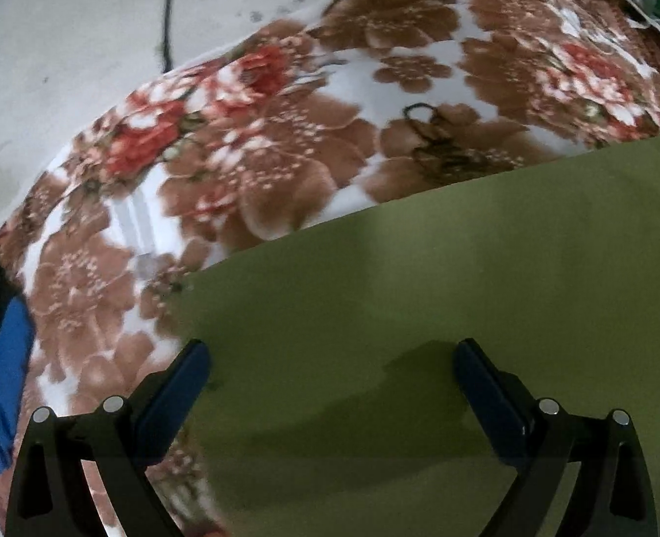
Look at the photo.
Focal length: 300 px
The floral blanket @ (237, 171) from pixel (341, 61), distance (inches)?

about 7.2 inches

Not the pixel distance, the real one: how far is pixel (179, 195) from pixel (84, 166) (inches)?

about 8.2 inches

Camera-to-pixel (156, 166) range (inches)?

about 10.5 inches

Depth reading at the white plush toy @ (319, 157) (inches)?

No white plush toy in view, so I can't say.

